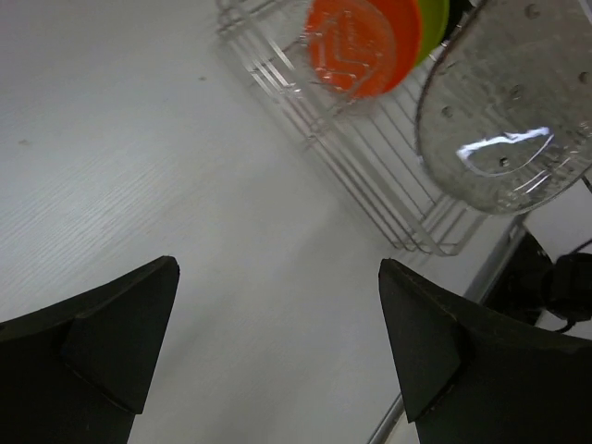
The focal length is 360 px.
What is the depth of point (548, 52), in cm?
21.1
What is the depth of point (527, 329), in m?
0.07
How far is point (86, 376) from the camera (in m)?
0.09
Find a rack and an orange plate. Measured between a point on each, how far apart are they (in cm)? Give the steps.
Rack: pixel (363, 139), depth ≈ 52.5 cm
Orange plate: pixel (350, 34), depth ≈ 45.3 cm
Gap across the image ≈ 11.9 cm
Depth gap = 52.5 - 45.3 = 7.2 cm
Distance = √(gap across the image² + depth gap²) = √(11.9² + 7.2²) = 13.9 cm
